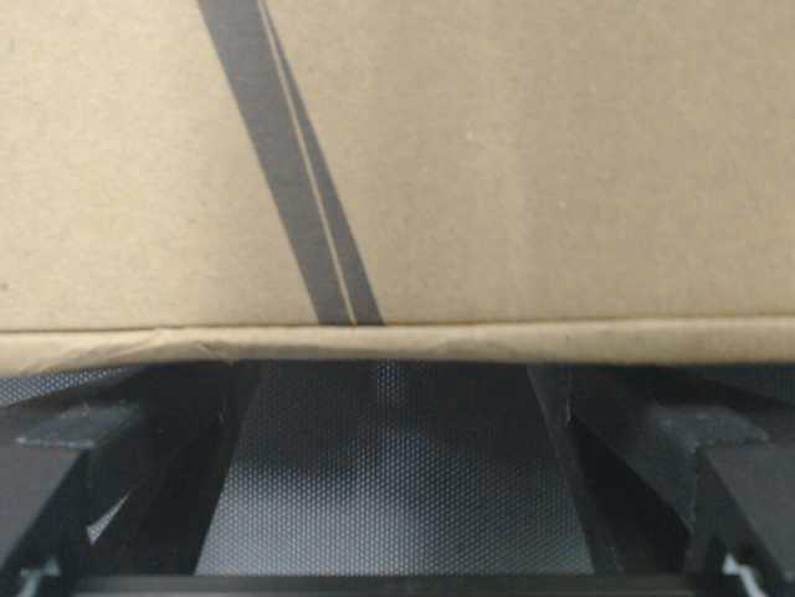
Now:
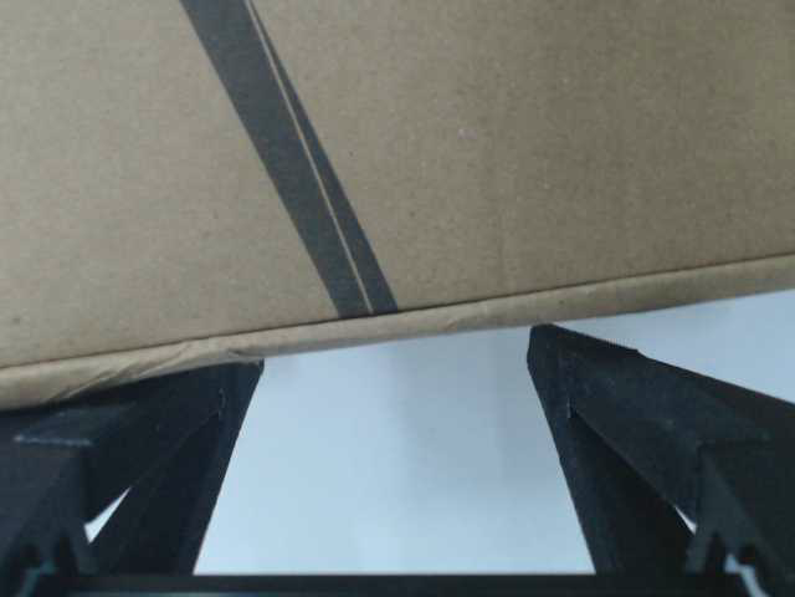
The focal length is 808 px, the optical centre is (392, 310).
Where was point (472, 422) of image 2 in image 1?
out of view
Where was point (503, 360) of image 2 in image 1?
out of view
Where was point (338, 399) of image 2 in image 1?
out of view
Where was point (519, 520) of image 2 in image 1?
out of view
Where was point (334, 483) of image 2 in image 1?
out of view
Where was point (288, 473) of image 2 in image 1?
out of view
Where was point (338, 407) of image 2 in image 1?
out of view
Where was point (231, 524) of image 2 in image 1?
out of view
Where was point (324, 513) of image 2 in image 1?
out of view
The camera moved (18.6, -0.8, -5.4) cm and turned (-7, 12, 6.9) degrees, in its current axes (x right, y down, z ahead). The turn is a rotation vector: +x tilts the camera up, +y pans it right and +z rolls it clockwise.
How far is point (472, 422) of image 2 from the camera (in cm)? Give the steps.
Match in image 1: out of view, so can't triangulate
Depth ≈ 27.5 cm
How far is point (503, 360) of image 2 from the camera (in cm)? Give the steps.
Match in image 1: out of view, so can't triangulate
Depth ≈ 27.2 cm
